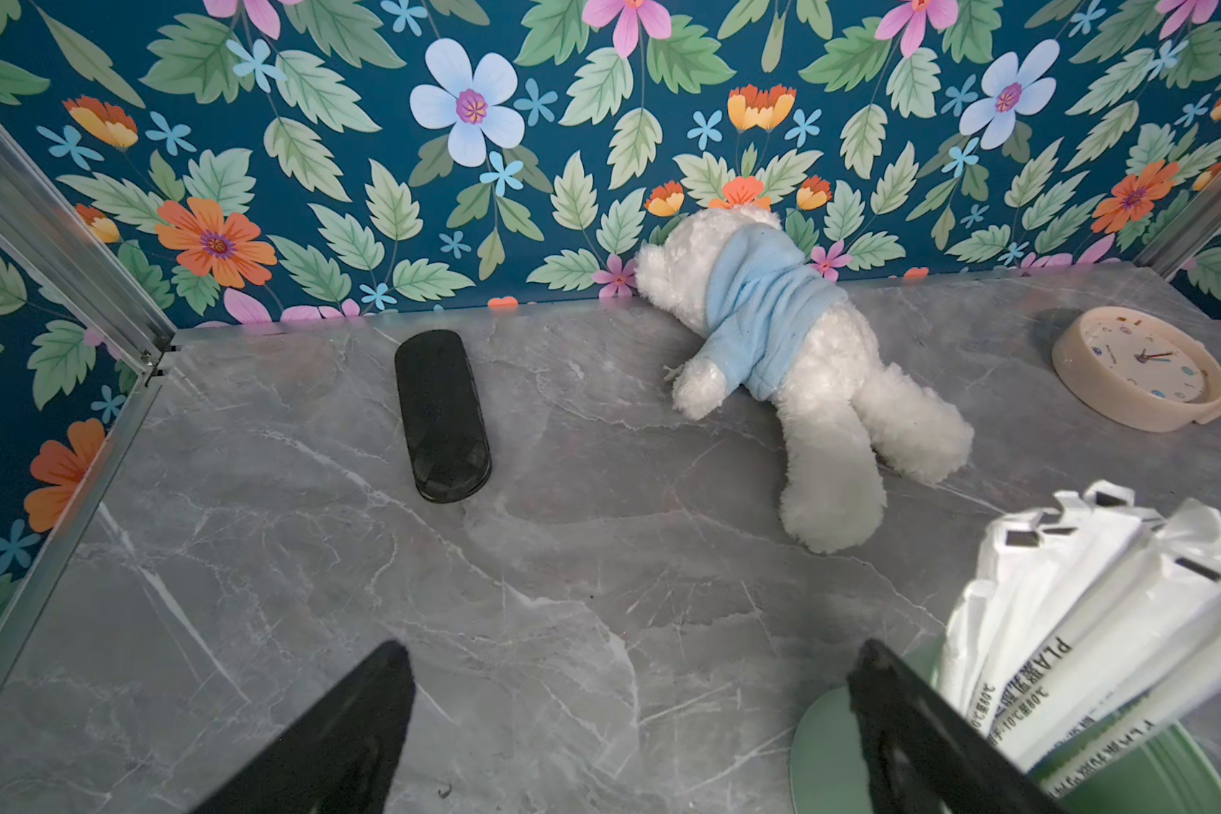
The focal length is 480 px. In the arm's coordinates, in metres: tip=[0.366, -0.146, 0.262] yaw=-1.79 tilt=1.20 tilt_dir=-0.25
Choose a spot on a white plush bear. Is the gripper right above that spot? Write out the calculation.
White plush bear: pixel (847, 401)
Spot straight below the gripper: (613, 789)
Offset right in the picture ≈ 0.174 m
Offset up in the picture ≈ 0.219 m
Picture right, in the arm's axes = (cos(yaw), sin(yaw)) = (cos(-1.79), sin(-1.79)) = (-0.217, -0.976)
Picture up, in the arm's axes = (-sin(yaw), cos(yaw)) = (0.976, -0.217)
Move = offset right × picture right + offset up × picture up = 0.174 × (-0.217, -0.976) + 0.219 × (0.976, -0.217) = (0.176, -0.217) m
Goal = tip + move = (0.366, -0.146) + (0.176, -0.217) = (0.542, -0.363) m
Distance to move = √(0.176² + (-0.217)²) = 0.279 m
Lined up (within 0.02 m)? 0.279 ≥ 0.02, so no
